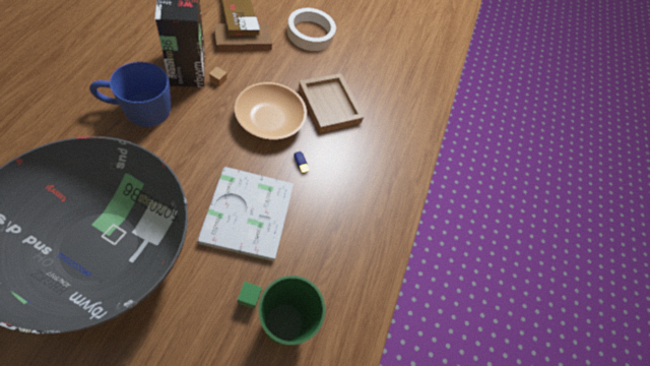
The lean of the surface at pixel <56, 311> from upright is 48°.
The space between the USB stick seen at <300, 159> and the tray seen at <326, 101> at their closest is 55 millimeters.
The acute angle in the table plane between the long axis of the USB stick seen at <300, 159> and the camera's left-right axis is 67°.
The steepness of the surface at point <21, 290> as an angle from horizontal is 41°.
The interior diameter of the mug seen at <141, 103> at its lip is 77 millimeters.
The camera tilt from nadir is 31°.
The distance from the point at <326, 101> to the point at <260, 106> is 118 millimeters.
